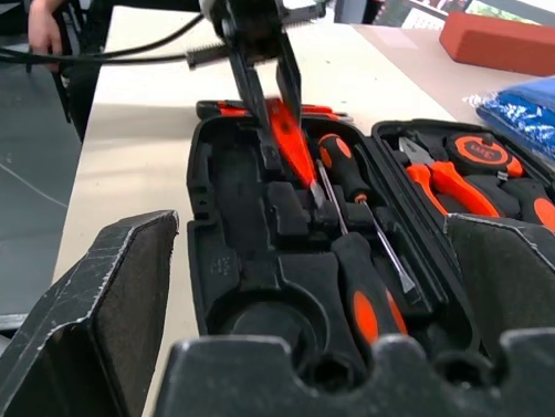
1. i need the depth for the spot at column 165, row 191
0.323 m
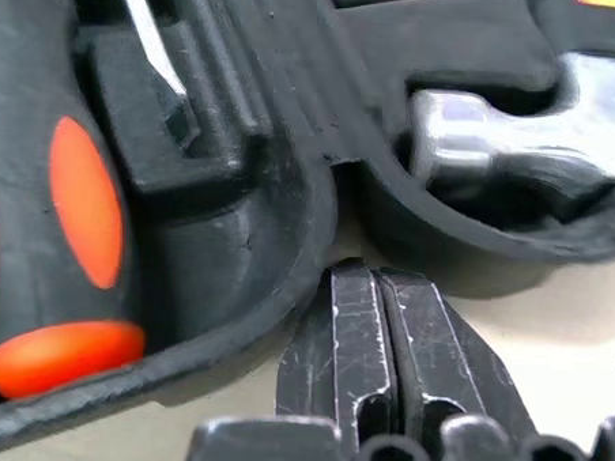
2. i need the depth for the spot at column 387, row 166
0.095 m
